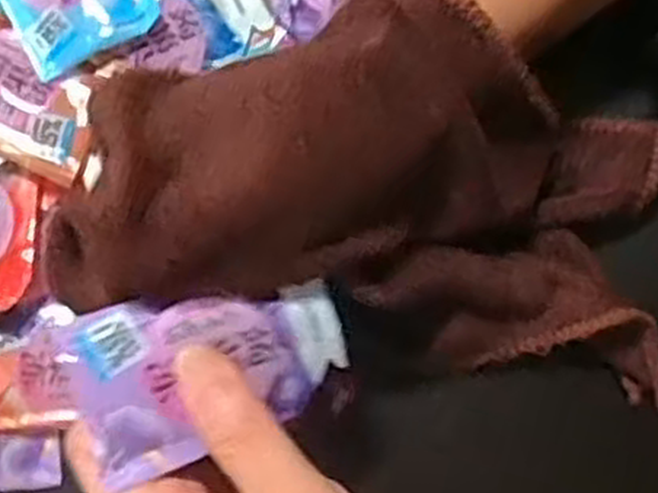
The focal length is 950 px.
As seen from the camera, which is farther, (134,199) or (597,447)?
(597,447)

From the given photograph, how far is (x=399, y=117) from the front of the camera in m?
0.266

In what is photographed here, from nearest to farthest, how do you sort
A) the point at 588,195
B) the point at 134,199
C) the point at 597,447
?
the point at 134,199
the point at 588,195
the point at 597,447

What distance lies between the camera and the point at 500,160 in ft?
0.966

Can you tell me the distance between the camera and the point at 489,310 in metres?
0.312

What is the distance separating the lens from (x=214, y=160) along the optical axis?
0.263m

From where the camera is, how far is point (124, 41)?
33.3cm

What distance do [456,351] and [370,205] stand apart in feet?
0.230

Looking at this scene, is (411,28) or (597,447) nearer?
(411,28)

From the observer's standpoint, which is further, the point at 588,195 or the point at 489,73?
the point at 588,195

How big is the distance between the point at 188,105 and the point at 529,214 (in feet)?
0.378

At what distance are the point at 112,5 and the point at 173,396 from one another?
0.148 metres

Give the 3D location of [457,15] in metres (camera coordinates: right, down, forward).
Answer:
(0.037, -0.067, 0.276)

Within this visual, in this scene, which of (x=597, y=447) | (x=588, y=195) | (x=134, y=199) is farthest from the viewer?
(x=597, y=447)

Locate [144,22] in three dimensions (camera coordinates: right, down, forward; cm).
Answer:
(-6.4, -7.8, 33.3)

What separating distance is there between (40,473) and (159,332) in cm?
11.0

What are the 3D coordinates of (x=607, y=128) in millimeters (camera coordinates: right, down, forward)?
(98, -41, 334)

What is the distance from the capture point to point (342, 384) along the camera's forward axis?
0.978 ft

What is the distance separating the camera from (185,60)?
1.103 feet

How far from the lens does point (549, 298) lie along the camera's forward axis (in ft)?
1.034

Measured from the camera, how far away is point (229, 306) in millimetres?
271

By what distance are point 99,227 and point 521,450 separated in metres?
0.248

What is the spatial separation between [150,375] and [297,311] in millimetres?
46
